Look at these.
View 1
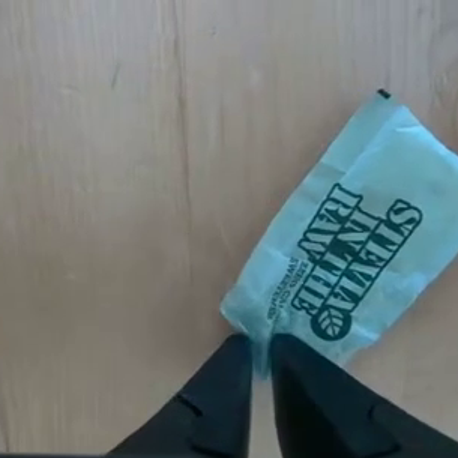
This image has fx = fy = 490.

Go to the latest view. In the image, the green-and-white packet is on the right.
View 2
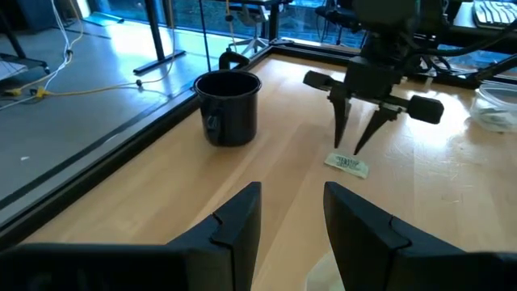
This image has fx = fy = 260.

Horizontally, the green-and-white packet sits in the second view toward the right.
